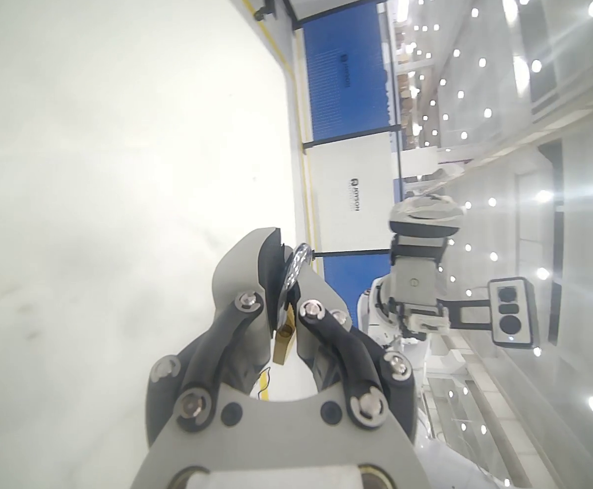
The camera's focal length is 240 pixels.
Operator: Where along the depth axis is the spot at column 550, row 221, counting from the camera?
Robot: 3.33 m
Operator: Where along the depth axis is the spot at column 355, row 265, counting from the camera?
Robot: 3.12 m
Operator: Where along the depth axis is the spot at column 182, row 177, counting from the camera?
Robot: 0.26 m
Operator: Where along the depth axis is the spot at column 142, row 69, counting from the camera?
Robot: 0.21 m
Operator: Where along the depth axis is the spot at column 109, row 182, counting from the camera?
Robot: 0.18 m
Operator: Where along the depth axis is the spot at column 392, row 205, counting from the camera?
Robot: 2.89 m
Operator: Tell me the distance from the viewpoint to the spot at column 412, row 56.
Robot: 4.78 m
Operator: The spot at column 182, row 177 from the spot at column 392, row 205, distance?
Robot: 2.96 m
